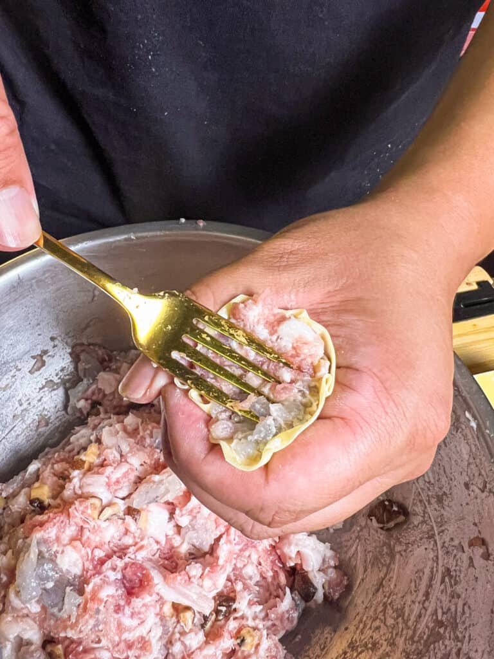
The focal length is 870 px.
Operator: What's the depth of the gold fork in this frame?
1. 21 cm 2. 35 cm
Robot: 2
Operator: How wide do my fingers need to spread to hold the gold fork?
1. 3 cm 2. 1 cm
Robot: 1
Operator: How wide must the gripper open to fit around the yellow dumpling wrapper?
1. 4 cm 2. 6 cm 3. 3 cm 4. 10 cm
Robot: 2
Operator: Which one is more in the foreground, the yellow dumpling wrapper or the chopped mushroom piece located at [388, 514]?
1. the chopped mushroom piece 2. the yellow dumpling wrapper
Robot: 2
